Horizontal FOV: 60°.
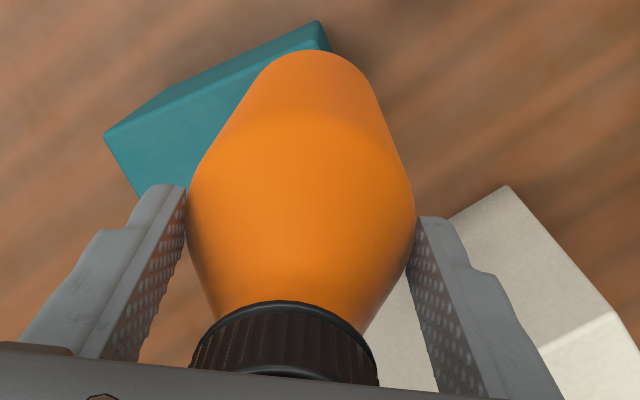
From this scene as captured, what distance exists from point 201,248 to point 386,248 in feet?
0.146

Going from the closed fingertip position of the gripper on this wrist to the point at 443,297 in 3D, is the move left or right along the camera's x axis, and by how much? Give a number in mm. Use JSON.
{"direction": "right", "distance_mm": 35}

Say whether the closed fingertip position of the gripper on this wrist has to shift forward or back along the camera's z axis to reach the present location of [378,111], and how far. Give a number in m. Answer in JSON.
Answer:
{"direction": "forward", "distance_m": 0.044}

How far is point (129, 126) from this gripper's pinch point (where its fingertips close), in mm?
200

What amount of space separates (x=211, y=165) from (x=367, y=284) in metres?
0.054

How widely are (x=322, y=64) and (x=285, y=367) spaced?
17.1cm

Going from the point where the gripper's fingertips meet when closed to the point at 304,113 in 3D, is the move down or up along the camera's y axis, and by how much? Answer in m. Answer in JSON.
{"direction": "up", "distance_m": 0.032}

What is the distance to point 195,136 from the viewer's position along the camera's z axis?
327mm

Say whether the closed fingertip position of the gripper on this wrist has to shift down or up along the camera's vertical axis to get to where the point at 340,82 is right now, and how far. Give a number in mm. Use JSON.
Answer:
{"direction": "up", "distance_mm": 52}

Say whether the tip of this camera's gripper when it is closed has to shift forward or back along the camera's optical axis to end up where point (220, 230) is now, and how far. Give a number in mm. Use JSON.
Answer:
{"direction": "back", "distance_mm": 36}

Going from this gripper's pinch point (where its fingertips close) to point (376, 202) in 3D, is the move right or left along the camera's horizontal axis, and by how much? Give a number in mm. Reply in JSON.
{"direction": "right", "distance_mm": 20}

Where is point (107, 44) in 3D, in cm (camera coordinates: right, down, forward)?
(-17.0, -12.4, 44.4)

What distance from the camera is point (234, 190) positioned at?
5.21 inches

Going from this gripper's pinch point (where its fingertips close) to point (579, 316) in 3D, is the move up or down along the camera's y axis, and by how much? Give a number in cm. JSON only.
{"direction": "down", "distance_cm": 5.6}

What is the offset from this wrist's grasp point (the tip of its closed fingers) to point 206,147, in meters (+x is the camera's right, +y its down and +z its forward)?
(-0.061, -0.040, 0.166)

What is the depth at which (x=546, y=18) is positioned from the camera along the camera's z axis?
0.432 m

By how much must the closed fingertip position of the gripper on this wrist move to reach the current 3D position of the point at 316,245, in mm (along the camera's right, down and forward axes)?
(5, 0, -48)

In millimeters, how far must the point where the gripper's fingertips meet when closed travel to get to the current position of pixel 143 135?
197

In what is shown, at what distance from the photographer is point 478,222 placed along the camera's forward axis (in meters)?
0.458

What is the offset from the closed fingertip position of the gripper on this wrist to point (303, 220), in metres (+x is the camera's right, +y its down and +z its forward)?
(0.002, -0.005, -0.044)
